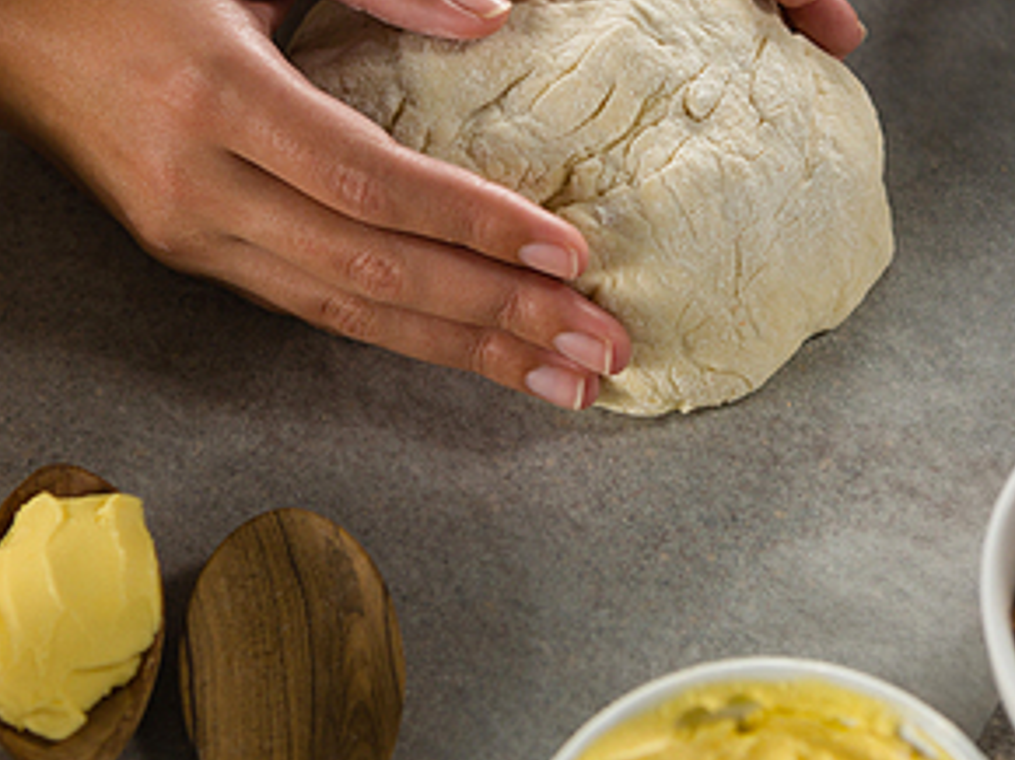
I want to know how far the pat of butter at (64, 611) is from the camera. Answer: The depth is 15.2 in.
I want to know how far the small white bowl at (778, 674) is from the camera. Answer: The depth is 14.6 in.
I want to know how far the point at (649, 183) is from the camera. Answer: The depth is 16.2 in.
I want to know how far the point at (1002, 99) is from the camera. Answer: The depth is 19.4 in.
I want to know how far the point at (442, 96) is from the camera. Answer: The depth is 16.2 in.
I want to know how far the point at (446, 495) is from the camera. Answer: The depth is 17.1 in.
